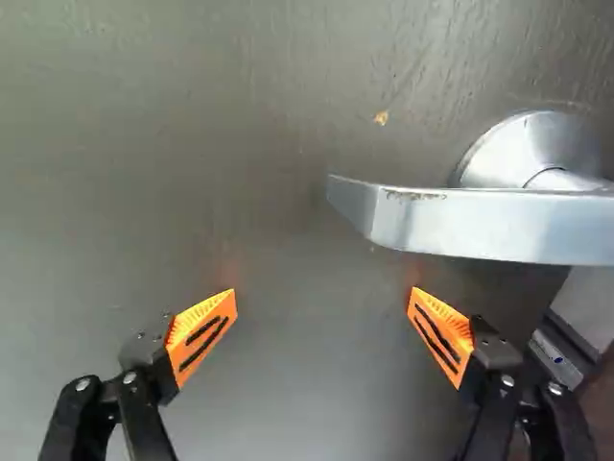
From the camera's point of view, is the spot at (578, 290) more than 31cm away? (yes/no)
yes
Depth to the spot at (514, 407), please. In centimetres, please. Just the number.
9.1
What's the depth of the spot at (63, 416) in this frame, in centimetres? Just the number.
8.4
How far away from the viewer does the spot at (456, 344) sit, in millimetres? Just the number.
119
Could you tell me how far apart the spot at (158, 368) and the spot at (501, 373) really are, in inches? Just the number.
6.2
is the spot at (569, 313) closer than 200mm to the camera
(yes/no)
no
